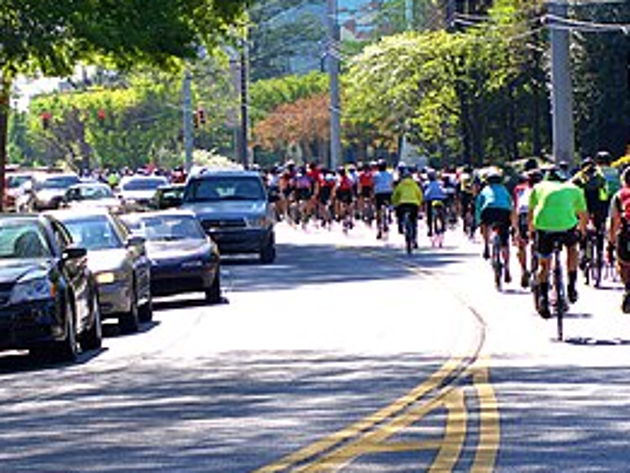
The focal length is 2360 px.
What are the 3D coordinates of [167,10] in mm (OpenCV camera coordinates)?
(-3170, -4858, 50845)

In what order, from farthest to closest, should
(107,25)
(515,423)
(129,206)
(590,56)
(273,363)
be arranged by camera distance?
1. (590,56)
2. (129,206)
3. (107,25)
4. (273,363)
5. (515,423)

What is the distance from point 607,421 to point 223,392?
475 centimetres

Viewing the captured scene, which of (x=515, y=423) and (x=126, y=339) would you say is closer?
(x=515, y=423)

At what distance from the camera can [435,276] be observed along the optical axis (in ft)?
132

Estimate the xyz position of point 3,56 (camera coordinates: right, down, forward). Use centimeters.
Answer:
(-668, -386, 5093)

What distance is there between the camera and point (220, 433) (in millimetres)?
16554

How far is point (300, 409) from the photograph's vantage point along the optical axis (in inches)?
719

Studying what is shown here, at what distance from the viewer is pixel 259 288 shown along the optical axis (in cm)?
3888

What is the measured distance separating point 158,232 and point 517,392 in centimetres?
1811

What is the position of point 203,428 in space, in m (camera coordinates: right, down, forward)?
(-0.79, 1.36, 16.97)

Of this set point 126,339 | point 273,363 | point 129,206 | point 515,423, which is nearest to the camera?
point 515,423

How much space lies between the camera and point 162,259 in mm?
35327

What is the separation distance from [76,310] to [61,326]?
96cm

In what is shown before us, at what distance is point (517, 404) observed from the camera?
17.8m

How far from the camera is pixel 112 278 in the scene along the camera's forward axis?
2974cm

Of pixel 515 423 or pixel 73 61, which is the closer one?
pixel 515 423

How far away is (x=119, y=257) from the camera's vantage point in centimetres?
3013

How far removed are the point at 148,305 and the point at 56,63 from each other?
811 inches

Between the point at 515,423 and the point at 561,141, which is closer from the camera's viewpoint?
the point at 515,423

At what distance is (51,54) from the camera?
5106 centimetres

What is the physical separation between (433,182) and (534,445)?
3989 cm

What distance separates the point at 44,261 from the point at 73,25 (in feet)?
84.3
